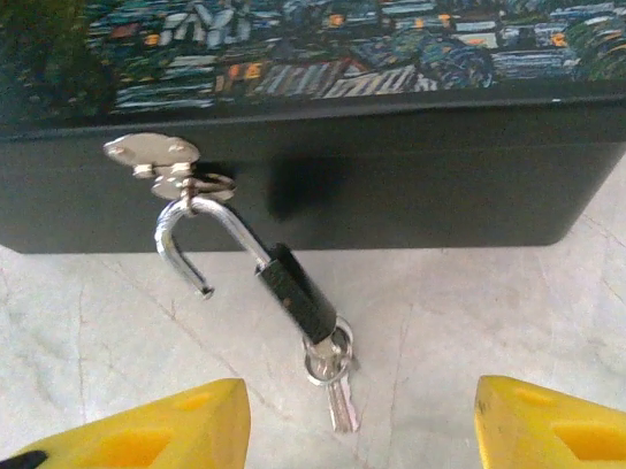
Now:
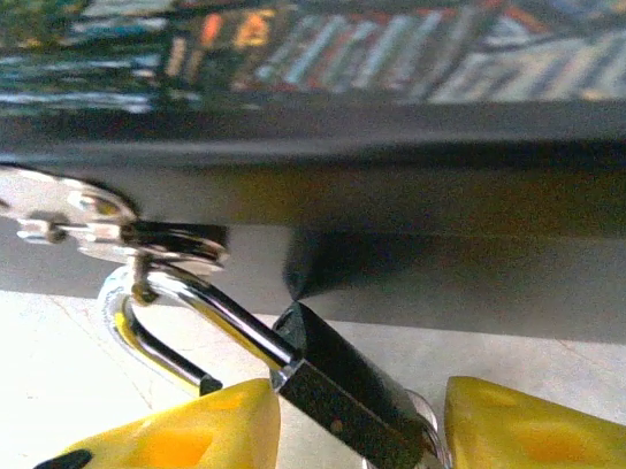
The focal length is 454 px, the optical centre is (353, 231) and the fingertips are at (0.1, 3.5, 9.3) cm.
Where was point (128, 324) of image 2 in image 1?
[168, 235]
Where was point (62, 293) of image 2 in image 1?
[102, 252]
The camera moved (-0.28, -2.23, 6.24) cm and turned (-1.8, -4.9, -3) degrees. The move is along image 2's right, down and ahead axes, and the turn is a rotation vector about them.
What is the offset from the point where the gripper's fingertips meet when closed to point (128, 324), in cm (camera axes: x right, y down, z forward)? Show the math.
Same point in image 1: (168, 235)
Lens distortion: small
Corrected for the turn = (168, 235) rotated by (1.8, 4.9, 3) degrees = (212, 212)
Disparity in y = 212 - 324 = -112 px
Pixels from centre = 212 - 231 = -19 px
Depth = (focal length * move down - pixels from centre * move ahead) / disparity = (454 * (-2.23) - (-19) * 6.24) / (-112) = (-1012.42 - (-118.56)) / (-112) = -893.86 / (-112) = 8.0 cm
Right of the camera = (x - centre x) * depth / focal length = (128 - 353) * 8.0 / 454 = -4.0 cm
Down from the camera = (y - centre y) * depth / focal length = (324 - 231) * 8.0 / 454 = 1.6 cm
From the fingertips = (right, down, depth) - fingertips = (-4.0, 1.6, 8.0) - (0.1, 3.5, 9.3) = (-4.1, -1.9, -1.3) cm
Between the fingers? no
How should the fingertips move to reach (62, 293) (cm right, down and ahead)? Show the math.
Same point in image 1: (102, 252)
Lens distortion: small
Corrected for the turn = (102, 252) rotated by (1.8, 4.9, 3) degrees = (150, 226)
Disparity in x = 150 - 62 = 88 px
Pixels from centre = 150 - 353 = -203 px
Depth = (focal length * move right - pixels from centre * move ahead) / disparity = (454 * (-0.28) - (-203) * 6.24) / 88 = (-127.12 - (-1266.72)) / 88 = 1139.6 / 88 = 12.9 cm
Right of the camera = (x - centre x) * depth / focal length = (62 - 353) * 12.9 / 454 = -8.3 cm
Down from the camera = (y - centre y) * depth / focal length = (293 - 231) * 12.9 / 454 = 1.8 cm
From the fingertips = (right, down, depth) - fingertips = (-8.3, 1.8, 12.9) - (0.1, 3.5, 9.3) = (-8.4, -1.7, 3.6) cm
Between the fingers? no
